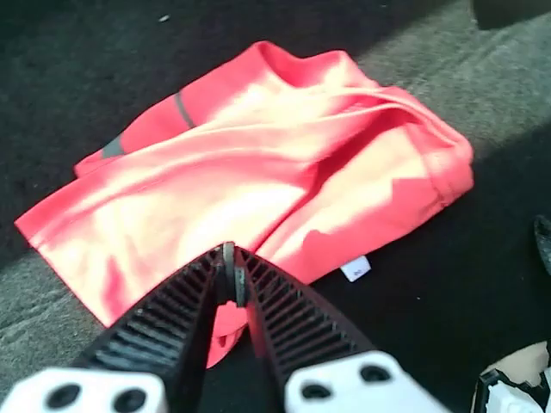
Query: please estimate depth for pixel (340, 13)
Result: Approximately 8 inches
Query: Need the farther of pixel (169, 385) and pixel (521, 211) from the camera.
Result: Pixel (521, 211)
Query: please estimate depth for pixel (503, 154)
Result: Approximately 8 inches
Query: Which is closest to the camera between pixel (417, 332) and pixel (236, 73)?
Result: Pixel (236, 73)
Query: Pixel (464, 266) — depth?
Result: Approximately 9 inches
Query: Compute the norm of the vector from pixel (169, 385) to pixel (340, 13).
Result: Approximately 7 inches
